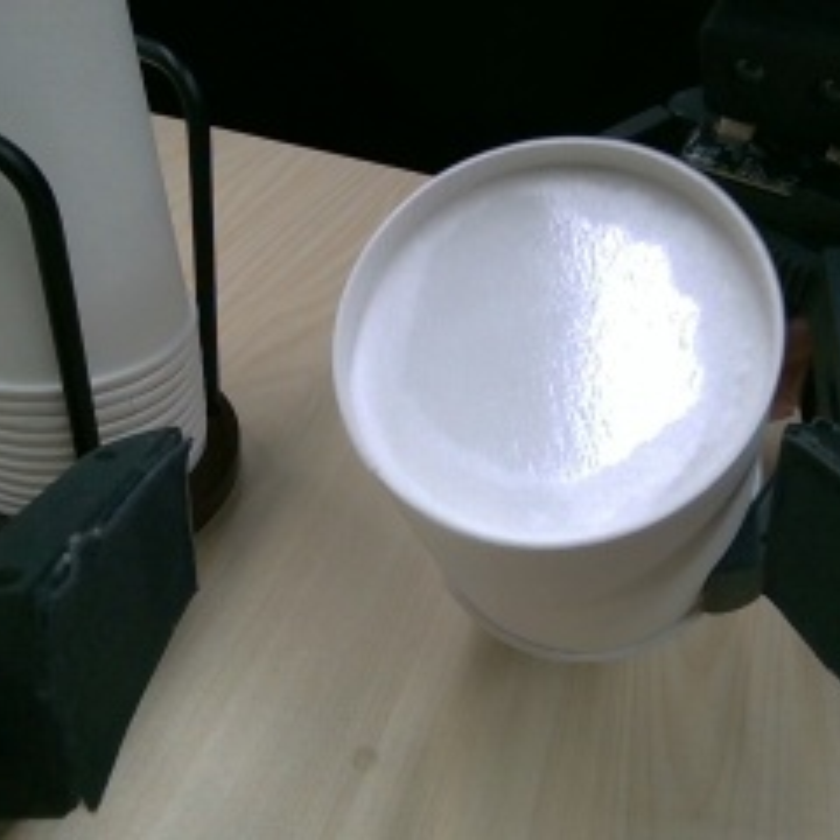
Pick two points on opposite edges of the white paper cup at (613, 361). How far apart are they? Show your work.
Physical span ≈ 5.0 cm
Opposite edges: (399, 507), (767, 258)
Apparent span = √((767 − 399)² + (507 − 258)²) = 444 px
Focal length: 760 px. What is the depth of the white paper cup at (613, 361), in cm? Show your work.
Distance = focal length × physical span ÷ apparent span = 760 × 5.0 ÷ 444 = 8.6 cm
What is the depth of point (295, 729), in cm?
19.1
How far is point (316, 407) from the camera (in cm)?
29.9
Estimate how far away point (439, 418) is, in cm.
9.3
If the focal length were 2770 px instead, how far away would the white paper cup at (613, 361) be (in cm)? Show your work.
Distance = focal length × physical span ÷ apparent span = 2770 × 5.0 ÷ 444 = 31.2 cm
